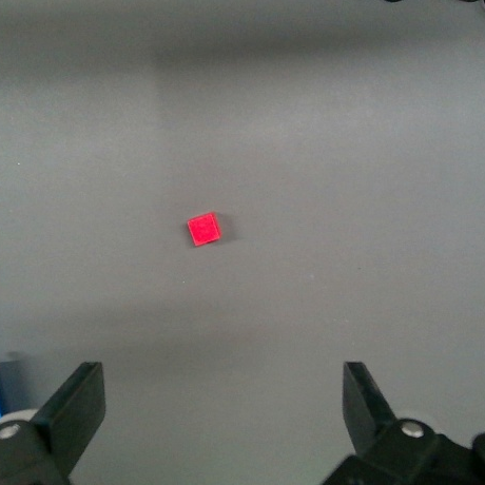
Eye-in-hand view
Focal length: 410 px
1. open gripper how much for the red cube at pixel (205, 231)? Roughly is fine. Don't use digits.
four centimetres
